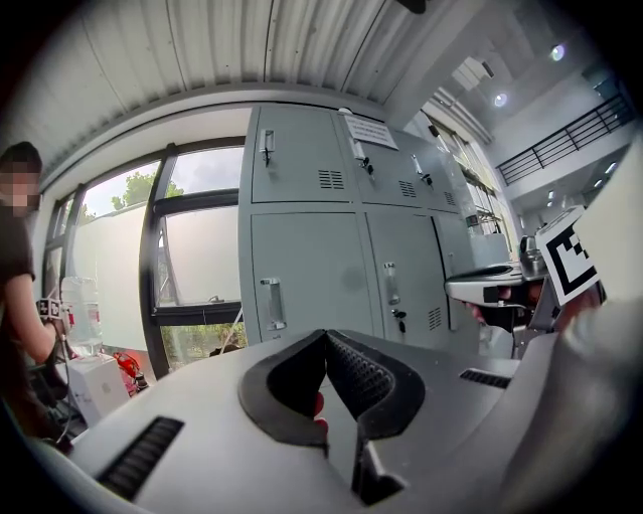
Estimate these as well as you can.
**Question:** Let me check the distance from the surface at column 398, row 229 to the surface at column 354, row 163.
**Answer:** ~24.6cm

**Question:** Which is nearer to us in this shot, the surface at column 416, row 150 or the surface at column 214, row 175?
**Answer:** the surface at column 416, row 150

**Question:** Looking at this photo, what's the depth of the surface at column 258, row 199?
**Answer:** ~32.8cm

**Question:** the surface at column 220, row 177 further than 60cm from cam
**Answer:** yes

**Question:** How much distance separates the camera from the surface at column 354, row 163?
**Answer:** ~42.4cm

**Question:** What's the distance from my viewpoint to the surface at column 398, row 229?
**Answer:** ~41.5cm

